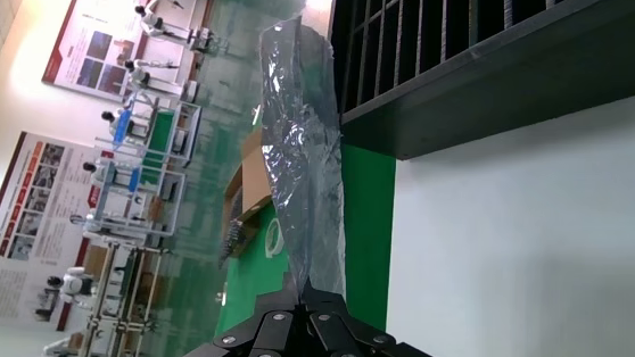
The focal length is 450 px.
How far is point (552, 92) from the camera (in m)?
0.401
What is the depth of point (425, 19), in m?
0.489
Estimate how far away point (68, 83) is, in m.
7.350
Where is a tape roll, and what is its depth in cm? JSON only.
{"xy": [271, 250], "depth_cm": 106.7}
